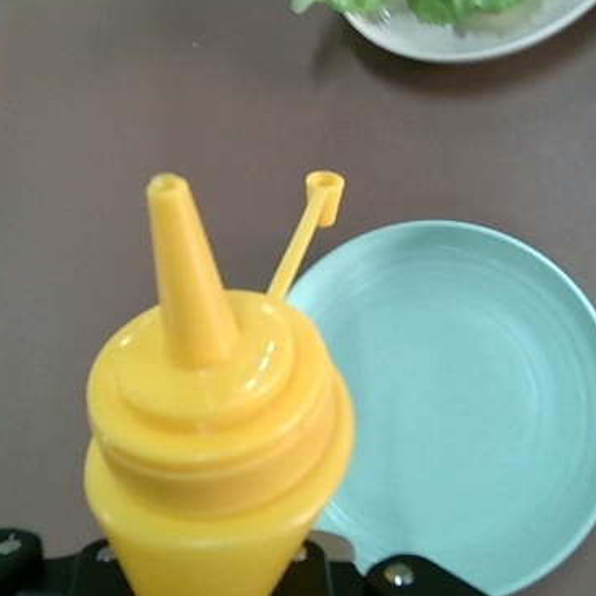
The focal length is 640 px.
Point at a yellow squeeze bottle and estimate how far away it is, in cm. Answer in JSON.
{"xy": [219, 453], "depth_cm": 9.0}
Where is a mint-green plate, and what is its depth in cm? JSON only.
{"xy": [474, 358], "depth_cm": 34.8}
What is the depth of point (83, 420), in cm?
44.7
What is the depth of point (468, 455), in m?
0.336
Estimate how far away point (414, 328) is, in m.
0.366
